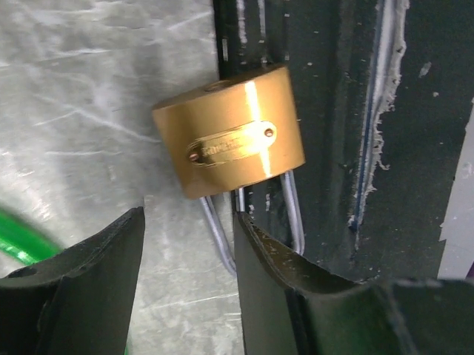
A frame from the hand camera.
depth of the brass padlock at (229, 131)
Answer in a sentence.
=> It's 12.9 centimeters away.
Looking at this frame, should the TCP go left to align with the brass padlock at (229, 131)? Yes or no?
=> no
